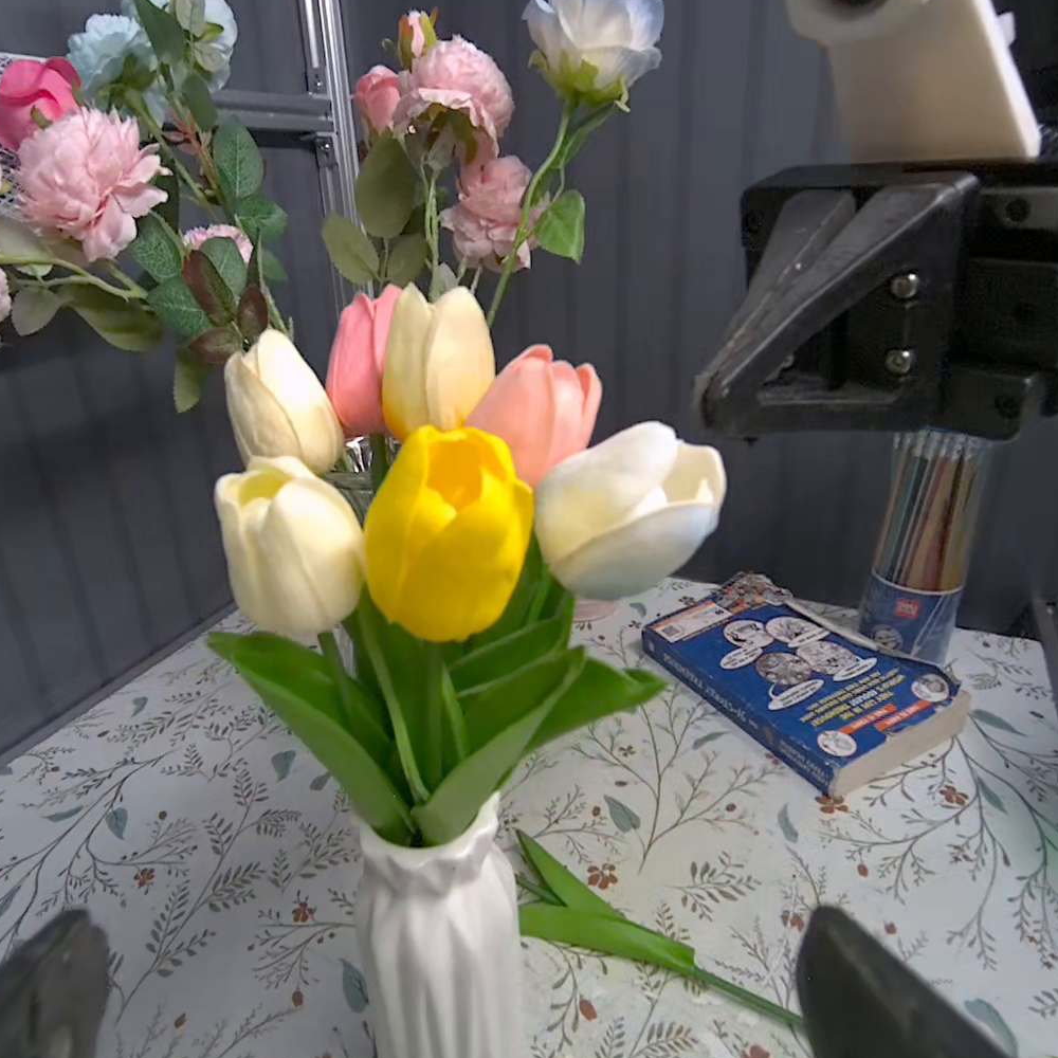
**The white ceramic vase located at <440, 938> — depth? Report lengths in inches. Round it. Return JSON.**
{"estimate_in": 9}

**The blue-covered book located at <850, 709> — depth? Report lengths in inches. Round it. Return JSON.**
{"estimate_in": 20}

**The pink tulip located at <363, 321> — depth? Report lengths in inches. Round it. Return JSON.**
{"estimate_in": 9}

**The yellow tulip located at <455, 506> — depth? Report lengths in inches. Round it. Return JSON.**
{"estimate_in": 5}

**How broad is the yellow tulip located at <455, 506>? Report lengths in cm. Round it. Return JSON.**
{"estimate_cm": 3}

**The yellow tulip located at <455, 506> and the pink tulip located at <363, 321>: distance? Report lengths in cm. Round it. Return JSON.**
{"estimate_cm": 12}

